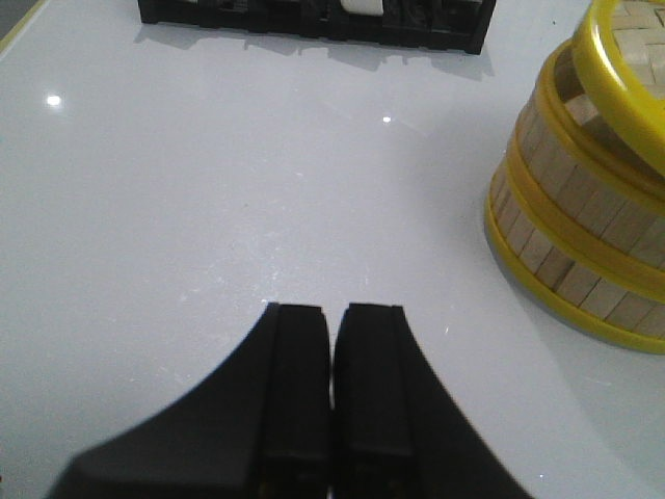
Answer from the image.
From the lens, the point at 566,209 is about 0.33 meters away.
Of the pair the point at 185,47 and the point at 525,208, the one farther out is the point at 185,47.
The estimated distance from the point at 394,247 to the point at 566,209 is 0.13 meters.
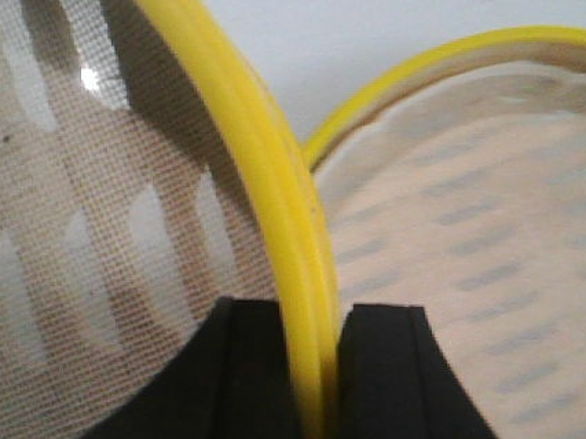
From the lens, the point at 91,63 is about 0.14 meters away.
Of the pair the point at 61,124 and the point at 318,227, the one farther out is the point at 61,124.
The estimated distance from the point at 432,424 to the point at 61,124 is 0.11 meters.
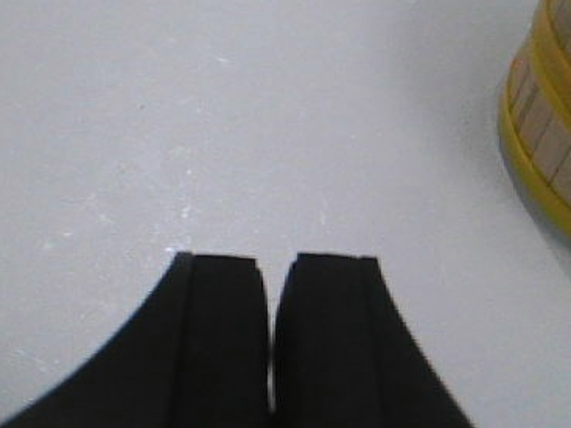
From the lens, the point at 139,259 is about 0.36 meters away.
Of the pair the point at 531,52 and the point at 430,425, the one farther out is the point at 531,52.
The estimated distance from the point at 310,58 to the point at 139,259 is 0.17 meters.
